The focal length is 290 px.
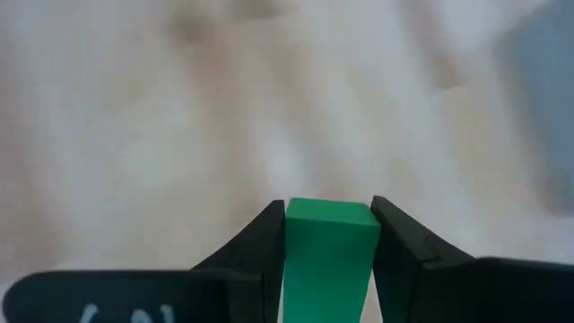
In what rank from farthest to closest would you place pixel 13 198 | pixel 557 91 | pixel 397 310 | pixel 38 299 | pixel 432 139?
pixel 557 91, pixel 432 139, pixel 13 198, pixel 397 310, pixel 38 299

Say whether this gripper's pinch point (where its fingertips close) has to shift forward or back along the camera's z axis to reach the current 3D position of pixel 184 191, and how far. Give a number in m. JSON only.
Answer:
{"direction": "forward", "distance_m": 0.051}

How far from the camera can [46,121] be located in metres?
0.148

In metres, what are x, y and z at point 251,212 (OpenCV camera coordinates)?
(-0.023, 0.029, 0.168)

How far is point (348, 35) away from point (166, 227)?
166 millimetres

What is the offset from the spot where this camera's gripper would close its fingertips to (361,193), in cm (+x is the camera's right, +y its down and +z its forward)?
(3.6, 0.2, 7.6)

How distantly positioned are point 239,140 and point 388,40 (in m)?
0.127

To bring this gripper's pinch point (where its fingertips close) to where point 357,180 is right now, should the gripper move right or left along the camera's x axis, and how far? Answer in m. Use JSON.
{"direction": "right", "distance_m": 0.033}

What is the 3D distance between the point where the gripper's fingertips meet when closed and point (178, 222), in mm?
88

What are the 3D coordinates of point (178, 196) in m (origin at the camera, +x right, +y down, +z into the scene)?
(-0.062, 0.019, 0.160)

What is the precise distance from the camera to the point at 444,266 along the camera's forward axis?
0.189 ft

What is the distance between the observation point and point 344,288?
9.4 cm

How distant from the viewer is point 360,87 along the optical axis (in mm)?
193

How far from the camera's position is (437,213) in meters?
0.197

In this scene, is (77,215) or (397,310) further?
(77,215)

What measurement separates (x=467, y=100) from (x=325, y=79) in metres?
0.113

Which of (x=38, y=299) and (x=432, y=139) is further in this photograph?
(x=432, y=139)

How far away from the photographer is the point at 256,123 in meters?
0.174

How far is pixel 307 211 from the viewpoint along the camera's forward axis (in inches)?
3.57

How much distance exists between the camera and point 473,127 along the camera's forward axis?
21.2 cm

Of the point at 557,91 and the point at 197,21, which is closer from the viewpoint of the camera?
the point at 197,21

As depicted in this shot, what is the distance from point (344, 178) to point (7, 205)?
18.0 cm

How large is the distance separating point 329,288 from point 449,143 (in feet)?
0.525

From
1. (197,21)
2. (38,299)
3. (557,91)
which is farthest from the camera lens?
(557,91)

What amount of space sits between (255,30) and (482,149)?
183 mm

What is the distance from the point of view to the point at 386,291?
0.252ft

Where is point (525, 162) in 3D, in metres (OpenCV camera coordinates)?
(0.182, 0.000, 0.220)
